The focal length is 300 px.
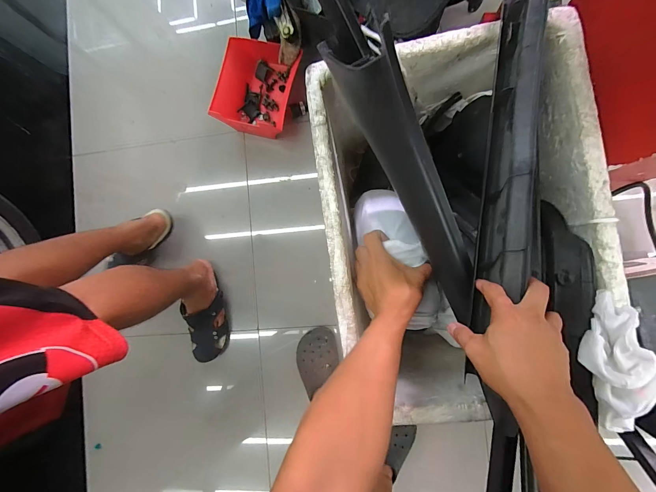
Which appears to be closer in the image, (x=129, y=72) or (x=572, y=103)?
(x=572, y=103)

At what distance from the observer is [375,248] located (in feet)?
1.499

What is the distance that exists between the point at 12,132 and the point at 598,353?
63.42 inches

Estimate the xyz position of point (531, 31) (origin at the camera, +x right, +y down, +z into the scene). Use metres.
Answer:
(0.268, -0.283, 0.398)

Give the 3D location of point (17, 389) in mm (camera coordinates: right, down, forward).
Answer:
(-306, 141, 297)

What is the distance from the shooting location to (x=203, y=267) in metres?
0.856

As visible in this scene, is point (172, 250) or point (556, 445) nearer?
point (556, 445)

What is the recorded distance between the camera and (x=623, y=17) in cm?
43.3

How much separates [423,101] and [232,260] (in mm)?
660

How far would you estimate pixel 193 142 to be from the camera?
93.6 cm

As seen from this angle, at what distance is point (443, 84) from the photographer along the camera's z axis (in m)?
0.547

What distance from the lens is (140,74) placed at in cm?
105.1

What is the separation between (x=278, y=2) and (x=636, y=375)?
3.221 ft

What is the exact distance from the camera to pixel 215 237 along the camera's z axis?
0.907 meters

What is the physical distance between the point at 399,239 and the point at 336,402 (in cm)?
26.2

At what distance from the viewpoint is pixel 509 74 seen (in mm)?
425

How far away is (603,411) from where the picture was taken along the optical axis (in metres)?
0.386

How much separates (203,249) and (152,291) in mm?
350

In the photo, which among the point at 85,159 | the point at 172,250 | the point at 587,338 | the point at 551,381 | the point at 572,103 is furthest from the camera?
the point at 85,159

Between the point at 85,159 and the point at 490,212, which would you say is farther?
the point at 85,159

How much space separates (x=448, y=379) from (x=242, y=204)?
701 mm

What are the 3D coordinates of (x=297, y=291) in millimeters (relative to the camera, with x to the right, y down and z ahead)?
(-100, 147, 973)

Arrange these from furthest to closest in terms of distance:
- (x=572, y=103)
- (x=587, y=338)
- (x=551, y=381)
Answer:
1. (x=572, y=103)
2. (x=587, y=338)
3. (x=551, y=381)
